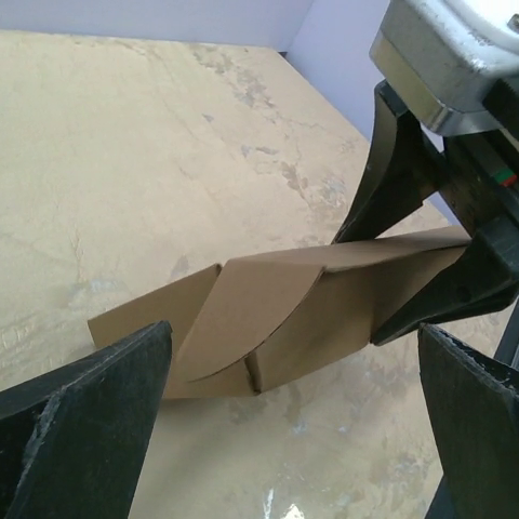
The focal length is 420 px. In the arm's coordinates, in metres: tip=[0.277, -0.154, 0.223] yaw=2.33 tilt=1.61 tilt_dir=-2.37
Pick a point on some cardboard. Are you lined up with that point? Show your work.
Cardboard: at (260, 321)
Spot straight below the gripper: (149, 494)
Offset right in the image ≈ -0.007 m, ignoring height (the point only appears right of the landing spot because of the viewpoint)
Offset up in the image ≈ 0.010 m
Image right, in the arm's axes = (cos(yaw), sin(yaw)) = (cos(2.33), sin(2.33)) = (-0.688, 0.725)
Image up, in the arm's axes = (-sin(yaw), cos(yaw)) = (-0.725, -0.688)
Move = offset right · image right + offset up · image up = -0.007 · (-0.688, 0.725) + 0.010 · (-0.725, -0.688) = (-0.002, -0.012) m
Goal = tip + move = (0.277, -0.154) + (-0.002, -0.012) = (0.275, -0.166) m
Length of the move = √((-0.002)² + (-0.012)²) = 0.012 m
Lined up (within 0.02 m)? 0.012 < 0.02, so yes
